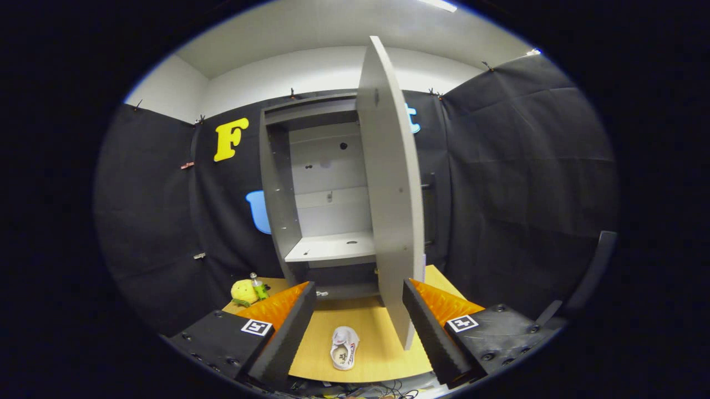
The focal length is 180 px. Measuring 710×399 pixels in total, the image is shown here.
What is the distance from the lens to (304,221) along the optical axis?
0.872 m

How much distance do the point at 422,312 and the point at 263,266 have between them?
117.0cm

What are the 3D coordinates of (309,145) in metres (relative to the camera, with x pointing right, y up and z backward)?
(-0.243, 0.344, -0.819)

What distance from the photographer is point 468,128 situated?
0.902 meters

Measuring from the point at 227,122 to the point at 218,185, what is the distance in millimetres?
497

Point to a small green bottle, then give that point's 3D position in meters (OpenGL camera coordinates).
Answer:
(259, 288), at (-0.449, -0.420, -0.647)

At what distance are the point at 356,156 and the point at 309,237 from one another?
0.505 m

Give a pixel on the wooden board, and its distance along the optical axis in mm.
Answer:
(377, 327), 517 mm

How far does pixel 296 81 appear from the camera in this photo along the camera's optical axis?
0.919 metres

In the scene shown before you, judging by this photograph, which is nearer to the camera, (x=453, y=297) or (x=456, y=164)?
(x=453, y=297)

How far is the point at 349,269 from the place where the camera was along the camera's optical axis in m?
0.810

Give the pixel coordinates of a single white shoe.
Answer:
(344, 347)

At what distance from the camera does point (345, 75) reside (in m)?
0.962

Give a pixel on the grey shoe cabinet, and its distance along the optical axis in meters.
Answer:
(277, 188), 0.654 meters

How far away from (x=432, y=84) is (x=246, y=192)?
5.311ft

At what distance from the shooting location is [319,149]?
0.827m

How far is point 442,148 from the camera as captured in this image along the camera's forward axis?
111.8 cm

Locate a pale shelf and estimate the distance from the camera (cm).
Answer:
(333, 246), 69.3 cm

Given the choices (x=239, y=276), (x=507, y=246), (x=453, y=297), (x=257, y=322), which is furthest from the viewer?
(x=239, y=276)

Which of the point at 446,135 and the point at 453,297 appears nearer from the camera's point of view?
the point at 453,297

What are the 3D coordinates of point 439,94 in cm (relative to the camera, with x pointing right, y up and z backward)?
(62.3, 100.6, -105.3)

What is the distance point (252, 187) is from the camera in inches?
36.85
